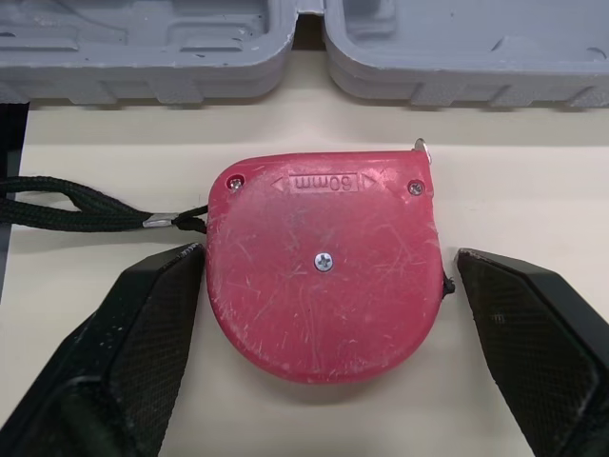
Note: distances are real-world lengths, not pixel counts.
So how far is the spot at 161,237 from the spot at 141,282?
3.6 cm
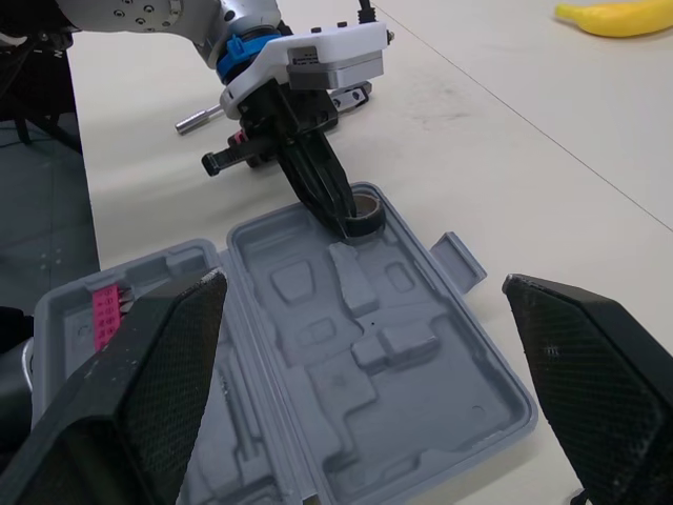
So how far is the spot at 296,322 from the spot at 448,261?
10.4 cm
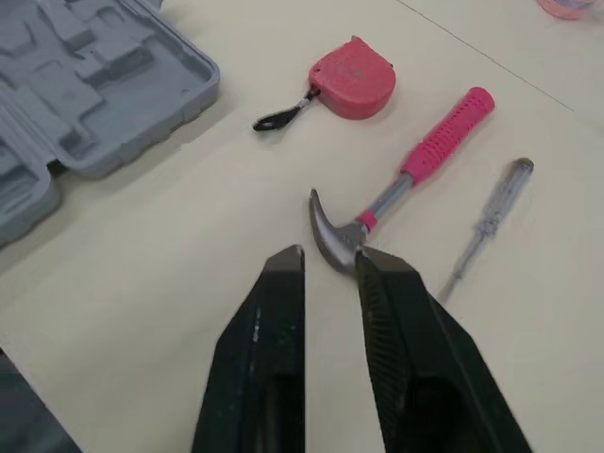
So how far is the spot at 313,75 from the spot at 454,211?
13.5 cm
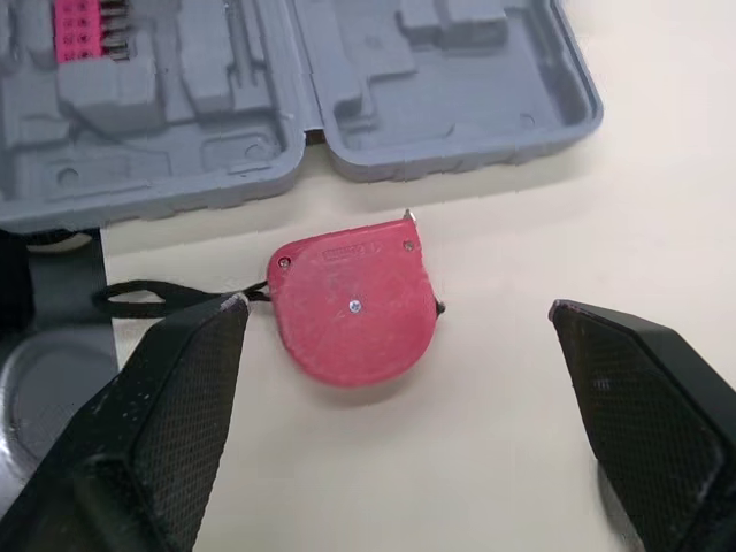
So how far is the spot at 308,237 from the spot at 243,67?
7.4 cm
